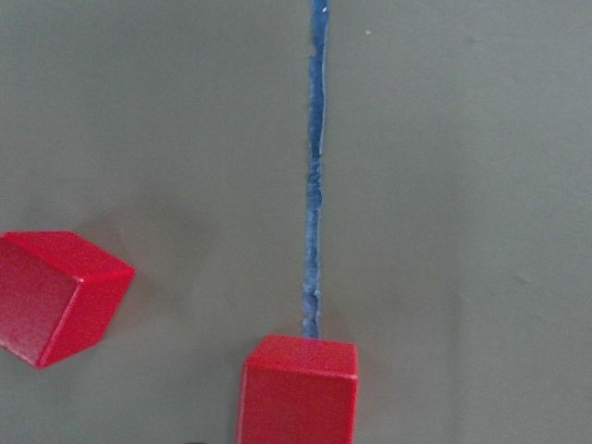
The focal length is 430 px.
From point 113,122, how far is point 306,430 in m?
0.20

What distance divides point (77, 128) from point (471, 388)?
0.26 metres

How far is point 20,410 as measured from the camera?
25.3 cm

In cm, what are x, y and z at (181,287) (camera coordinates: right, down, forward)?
(-6.5, 3.8, 24.1)

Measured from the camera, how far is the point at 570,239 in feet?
0.71

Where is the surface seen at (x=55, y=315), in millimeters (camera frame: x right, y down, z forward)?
(-111, 44, 196)

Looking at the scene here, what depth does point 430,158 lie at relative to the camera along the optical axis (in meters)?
0.23

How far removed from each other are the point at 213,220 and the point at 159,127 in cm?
6.2

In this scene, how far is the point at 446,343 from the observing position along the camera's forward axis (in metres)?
0.22

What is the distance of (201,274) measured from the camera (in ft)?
0.79

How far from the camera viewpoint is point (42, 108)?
254 mm

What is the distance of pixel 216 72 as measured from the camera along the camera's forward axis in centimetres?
24.1

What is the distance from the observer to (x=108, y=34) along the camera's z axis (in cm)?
24.9

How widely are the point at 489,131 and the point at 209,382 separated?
0.20 metres

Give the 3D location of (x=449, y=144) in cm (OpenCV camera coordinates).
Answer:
(8.0, -4.0, 22.5)

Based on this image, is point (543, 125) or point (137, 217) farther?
point (137, 217)

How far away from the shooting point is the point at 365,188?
230 millimetres

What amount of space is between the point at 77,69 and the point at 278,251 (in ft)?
0.53

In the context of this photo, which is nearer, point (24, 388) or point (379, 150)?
point (379, 150)

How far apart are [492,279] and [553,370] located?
0.06 m
